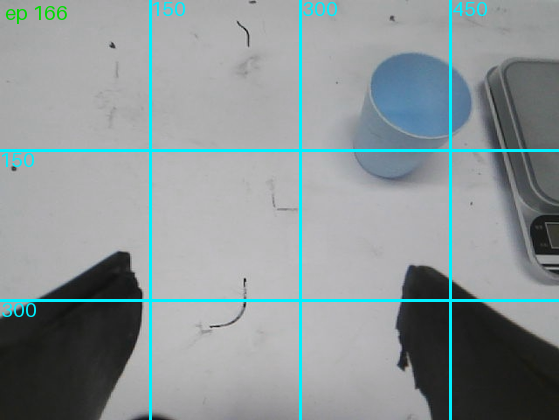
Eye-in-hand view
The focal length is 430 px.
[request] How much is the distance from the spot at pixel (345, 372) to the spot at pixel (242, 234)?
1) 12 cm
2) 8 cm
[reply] 1
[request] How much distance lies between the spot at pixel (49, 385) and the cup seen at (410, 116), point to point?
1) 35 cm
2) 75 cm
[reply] 1
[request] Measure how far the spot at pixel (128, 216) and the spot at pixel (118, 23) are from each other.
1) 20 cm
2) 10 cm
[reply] 1
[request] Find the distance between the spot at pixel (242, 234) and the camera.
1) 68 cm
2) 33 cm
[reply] 2
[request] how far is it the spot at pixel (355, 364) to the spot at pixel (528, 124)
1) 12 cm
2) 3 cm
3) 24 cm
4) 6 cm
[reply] 3
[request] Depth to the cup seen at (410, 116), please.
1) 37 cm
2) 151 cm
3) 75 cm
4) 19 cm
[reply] 1
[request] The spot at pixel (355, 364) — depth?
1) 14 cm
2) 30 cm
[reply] 2
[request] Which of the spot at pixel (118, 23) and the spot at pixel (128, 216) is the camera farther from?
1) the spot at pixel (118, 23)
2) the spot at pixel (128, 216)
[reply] 1
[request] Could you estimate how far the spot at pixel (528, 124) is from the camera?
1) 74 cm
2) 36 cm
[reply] 2
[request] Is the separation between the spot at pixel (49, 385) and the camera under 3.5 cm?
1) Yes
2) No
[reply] 2
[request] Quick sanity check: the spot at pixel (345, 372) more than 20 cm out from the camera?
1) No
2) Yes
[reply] 2
